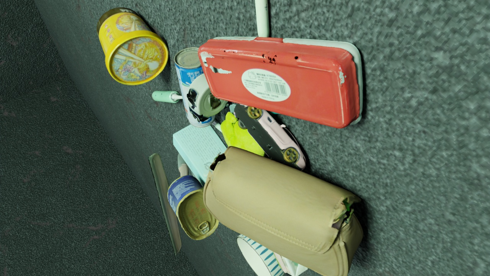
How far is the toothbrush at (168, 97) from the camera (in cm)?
78.7
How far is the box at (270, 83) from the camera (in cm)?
37.4
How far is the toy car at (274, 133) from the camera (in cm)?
46.3
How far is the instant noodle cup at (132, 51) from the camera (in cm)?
69.2
